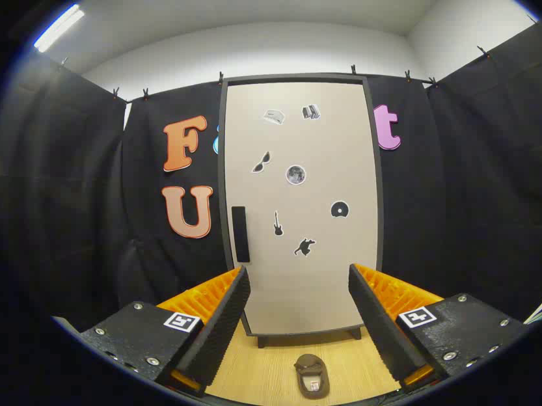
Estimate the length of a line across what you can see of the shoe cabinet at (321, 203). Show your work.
Real size ≈ 34.0 cm
Edges: (227, 208), (382, 201)
Size in pixels = √((382 - 227)² + (208 - 201)²) = 155 px
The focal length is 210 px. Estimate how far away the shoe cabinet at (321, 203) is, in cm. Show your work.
Distance = focal length · real size / size in pixels = 210 · 34.0 / 155 = 46.1 cm
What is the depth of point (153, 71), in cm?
116.7
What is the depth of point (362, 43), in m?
1.31
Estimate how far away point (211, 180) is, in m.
0.96
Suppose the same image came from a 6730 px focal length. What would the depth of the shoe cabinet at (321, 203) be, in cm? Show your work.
Distance = focal length · real size / size in pixels = 6730 · 34.0 / 155 = 1476.3 cm
